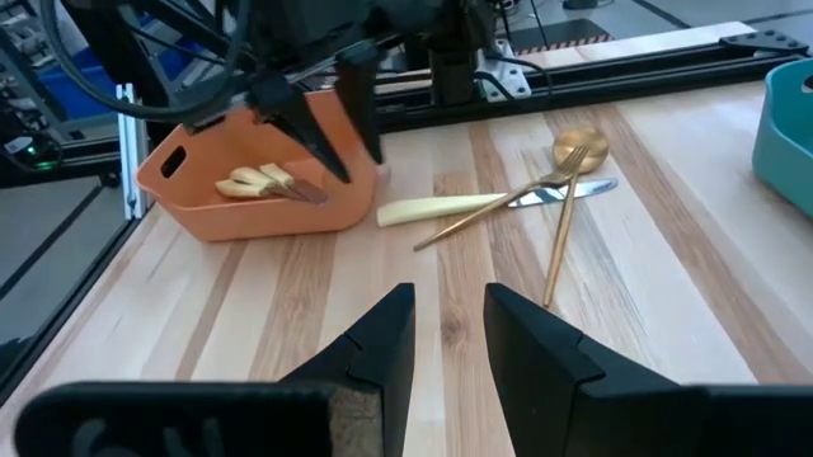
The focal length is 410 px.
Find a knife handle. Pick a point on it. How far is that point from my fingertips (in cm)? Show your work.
Where the fingertips would meet: pixel (452, 299), depth ≈ 10.9 cm
Knife handle: pixel (402, 211), depth ≈ 37.5 cm
Forward = object depth - fingertip depth = 37.5 - 10.9 = 26.6 cm
Right of the fingertips ≈ -2.0 cm
Down from the fingertips ≈ -3.5 cm
Straight-line distance = √(forward² + right² + down²) = √(26.6² + (-2.0)² + (-3.5)²) = 26.9 cm
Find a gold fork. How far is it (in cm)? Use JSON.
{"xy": [565, 170], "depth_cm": 38.4}
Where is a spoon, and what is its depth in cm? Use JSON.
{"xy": [586, 137], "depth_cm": 38.6}
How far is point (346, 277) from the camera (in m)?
0.337
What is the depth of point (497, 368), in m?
0.092
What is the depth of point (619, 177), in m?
0.373
